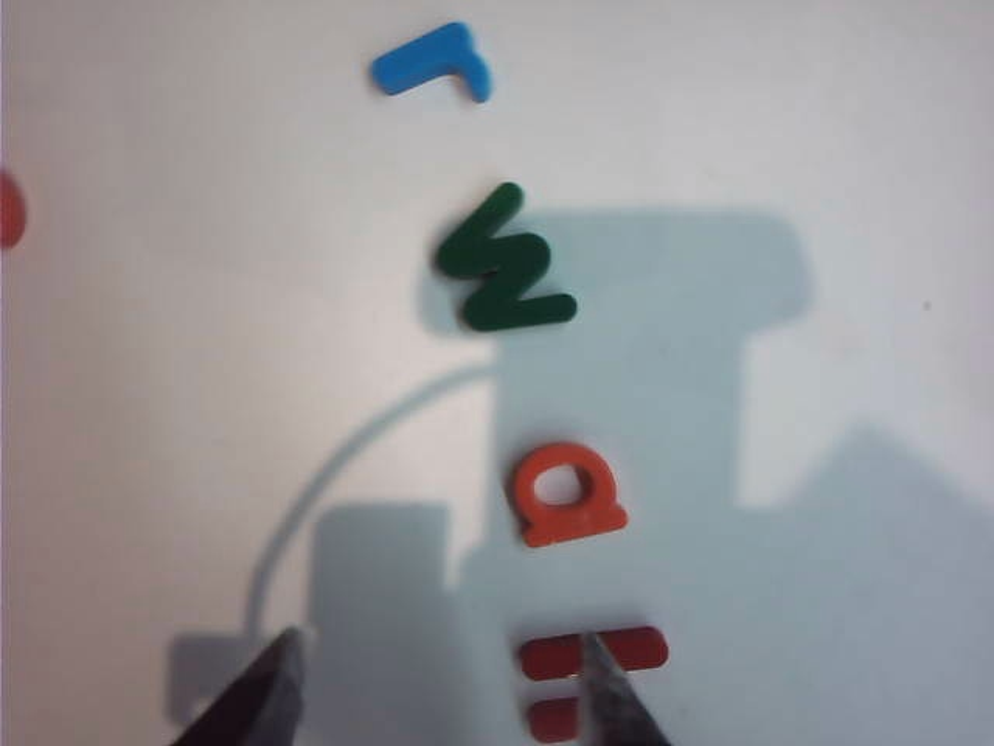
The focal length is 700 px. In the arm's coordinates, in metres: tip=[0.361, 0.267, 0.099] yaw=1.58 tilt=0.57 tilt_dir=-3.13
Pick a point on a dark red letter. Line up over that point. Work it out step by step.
Dark red letter: at (556, 658)
Spot straight below the gripper: (470, 541)
Gap right in the image: about 0.020 m
Gap up in the image: about -0.024 m
Image right, in the arm's axes = (cos(yaw), sin(yaw)) = (cos(1.58), sin(1.58)) = (-0.009, 1.000)
Image up, in the arm's axes = (-sin(yaw), cos(yaw)) = (-1.000, -0.009)
Move = gap right * image right + gap up * image up = 0.020 * (-0.009, 1.000) + (-0.024) * (-1.000, -0.009) = (0.024, 0.020) m
New position = tip + move = (0.361, 0.267) + (0.024, 0.020) = (0.385, 0.287) m
Length of the move = sqrt(0.024^2 + 0.020^2) = 0.031 m
Lined up already (within 0.02 m)? 0.031 >= 0.02, so no
